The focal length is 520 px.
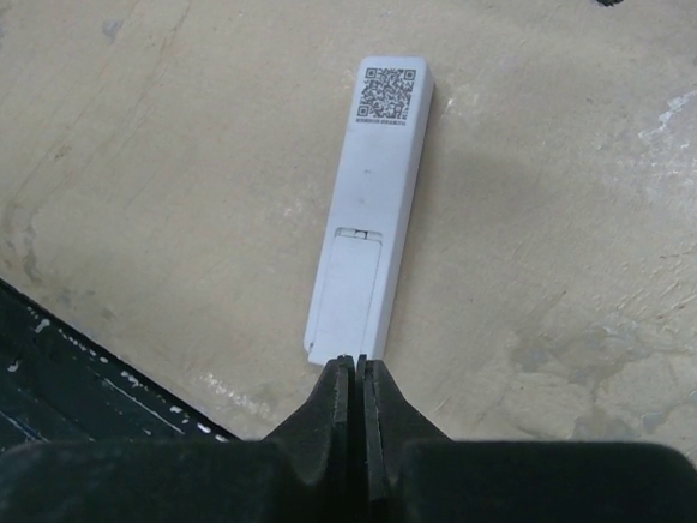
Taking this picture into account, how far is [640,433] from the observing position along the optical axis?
0.212 meters

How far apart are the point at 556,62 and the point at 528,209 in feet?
0.240

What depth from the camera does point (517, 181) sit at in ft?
0.806

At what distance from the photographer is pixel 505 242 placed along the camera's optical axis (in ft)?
0.797

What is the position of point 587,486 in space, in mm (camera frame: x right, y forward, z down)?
(15, 32, 14)

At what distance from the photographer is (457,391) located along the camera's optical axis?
0.786 ft

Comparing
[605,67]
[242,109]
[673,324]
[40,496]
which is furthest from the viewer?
[242,109]

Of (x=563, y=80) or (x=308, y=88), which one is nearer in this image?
(x=563, y=80)

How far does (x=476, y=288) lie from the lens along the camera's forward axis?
0.244 metres

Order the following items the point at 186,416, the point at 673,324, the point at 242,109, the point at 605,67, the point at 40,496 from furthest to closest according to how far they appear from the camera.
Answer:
the point at 242,109 → the point at 186,416 → the point at 605,67 → the point at 673,324 → the point at 40,496

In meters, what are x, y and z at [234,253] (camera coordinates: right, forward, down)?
(-0.063, 0.290, -0.004)

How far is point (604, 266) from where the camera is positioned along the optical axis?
8.94 inches

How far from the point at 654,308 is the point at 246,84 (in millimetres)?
243

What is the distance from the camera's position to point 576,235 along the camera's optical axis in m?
0.233

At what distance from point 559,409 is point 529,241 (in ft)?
0.251

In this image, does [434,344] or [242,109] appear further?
[242,109]

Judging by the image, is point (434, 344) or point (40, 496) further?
point (434, 344)

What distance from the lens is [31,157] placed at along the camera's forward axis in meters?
0.354

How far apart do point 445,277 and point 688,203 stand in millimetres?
110

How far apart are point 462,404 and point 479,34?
0.184m

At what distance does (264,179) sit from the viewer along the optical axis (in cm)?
29.1

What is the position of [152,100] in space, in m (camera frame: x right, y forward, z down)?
(-0.121, 0.327, -0.100)

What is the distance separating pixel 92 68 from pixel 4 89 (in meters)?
0.079
